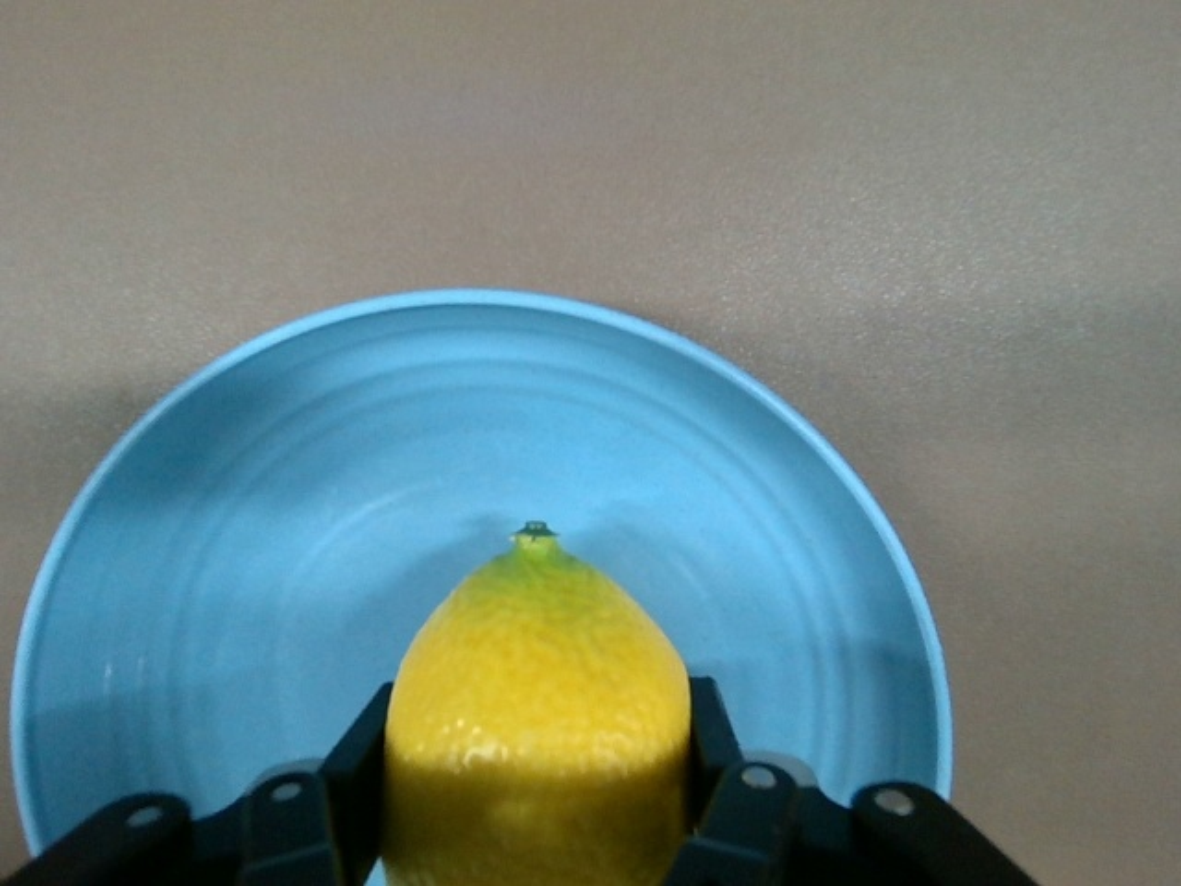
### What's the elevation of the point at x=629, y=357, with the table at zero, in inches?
0.7

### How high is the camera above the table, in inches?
6.5

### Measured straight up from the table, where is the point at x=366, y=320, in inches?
0.7

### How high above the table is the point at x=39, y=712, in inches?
0.9

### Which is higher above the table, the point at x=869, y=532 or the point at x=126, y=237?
point at x=869, y=532

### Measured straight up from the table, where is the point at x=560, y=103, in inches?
0.0

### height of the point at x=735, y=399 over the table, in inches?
0.8

